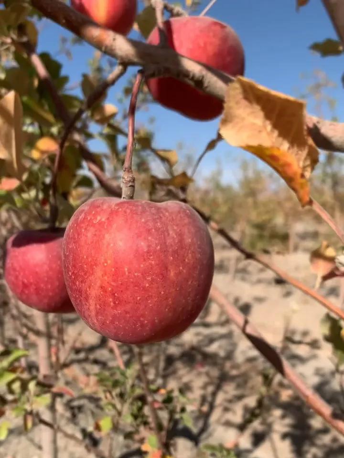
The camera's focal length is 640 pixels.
(1) How wide does the hand have to open to take the red apple at (138, 267) (m)? Answer in a sentence.
Solution: The physical width of the red apple at (138, 267) comes out to 0.082 m.
(2) Give me a length estimate for the apple stem at (130, 143). (Unit: m) Answer in a sentence.
Solution: Taking its longest dimension, the apple stem at (130, 143) measures about 0.070 m.
